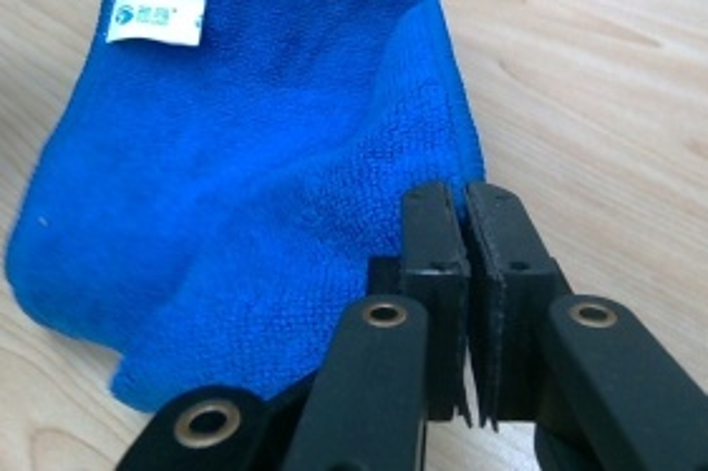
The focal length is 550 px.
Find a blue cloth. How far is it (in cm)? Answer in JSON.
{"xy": [240, 147], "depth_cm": 21.9}
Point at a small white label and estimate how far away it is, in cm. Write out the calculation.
Location: (154, 16)
Opposite edges: (112, 16), (203, 19)
Apparent size = sqrt((203 - 112)^2 + (19 - 16)^2) = 91 px
Actual size: about 3.5 cm
Distance from the camera = focal length * actual size / apparent size = 550 * 3.5 / 91 = 21.2 cm
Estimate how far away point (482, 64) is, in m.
0.261
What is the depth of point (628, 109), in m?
0.234
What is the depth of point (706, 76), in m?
0.241
